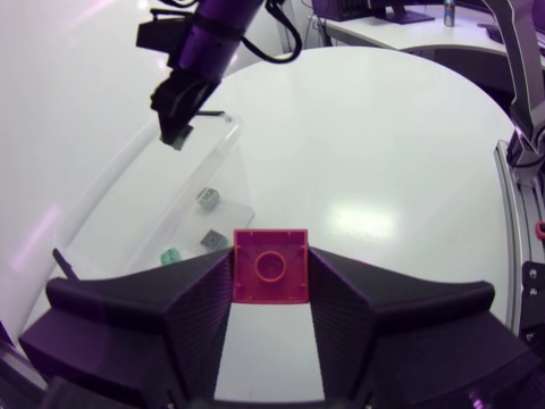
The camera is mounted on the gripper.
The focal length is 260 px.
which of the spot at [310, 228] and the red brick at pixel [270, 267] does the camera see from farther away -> spot at [310, 228]
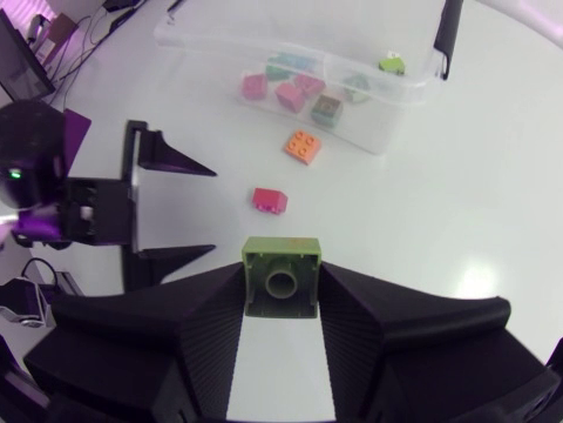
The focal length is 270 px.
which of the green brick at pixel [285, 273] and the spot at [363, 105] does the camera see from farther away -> spot at [363, 105]
